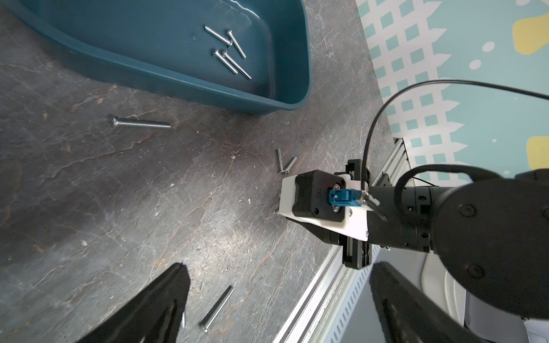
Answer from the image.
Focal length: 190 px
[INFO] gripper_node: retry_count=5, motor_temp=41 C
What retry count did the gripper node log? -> 5
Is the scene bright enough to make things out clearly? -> Yes, it's evenly lit and clear
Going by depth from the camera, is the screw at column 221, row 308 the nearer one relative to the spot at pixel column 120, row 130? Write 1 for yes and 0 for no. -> 0
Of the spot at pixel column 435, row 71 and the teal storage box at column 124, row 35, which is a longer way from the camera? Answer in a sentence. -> Out of the spot at pixel column 435, row 71 and the teal storage box at column 124, row 35, the one further from the camera is the spot at pixel column 435, row 71.
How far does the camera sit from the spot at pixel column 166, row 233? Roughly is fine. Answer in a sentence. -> From the lens, the spot at pixel column 166, row 233 is about 175mm away.
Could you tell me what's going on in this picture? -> A robot arm with a black and white gripper is over a dark, marble-look surface with metal screws scattered on it and more in a teal bin.
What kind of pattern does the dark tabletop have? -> Marble-like veins
